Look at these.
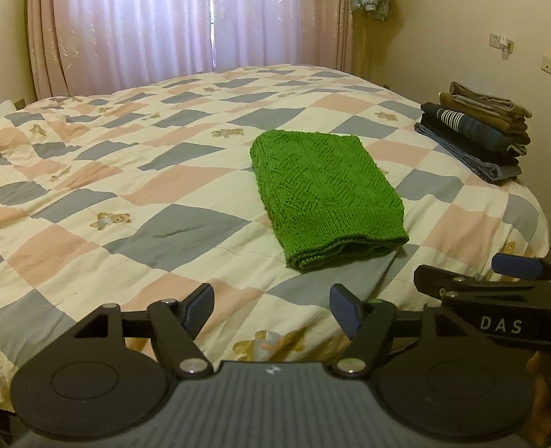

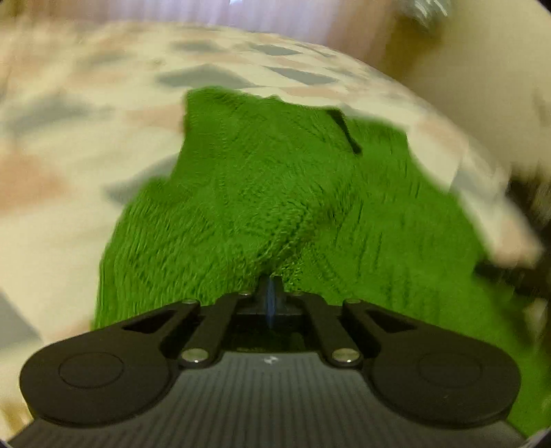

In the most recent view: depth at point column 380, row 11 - 1322 mm
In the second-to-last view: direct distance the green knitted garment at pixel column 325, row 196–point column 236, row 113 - 530 mm
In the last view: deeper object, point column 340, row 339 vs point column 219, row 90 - point column 219, row 90
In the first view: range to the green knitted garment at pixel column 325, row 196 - 364 mm
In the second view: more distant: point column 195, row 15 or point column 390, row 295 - point column 195, row 15
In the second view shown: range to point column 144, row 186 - 162 mm
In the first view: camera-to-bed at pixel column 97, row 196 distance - 442 mm
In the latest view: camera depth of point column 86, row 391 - 36 mm
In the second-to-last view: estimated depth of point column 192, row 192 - 434 mm
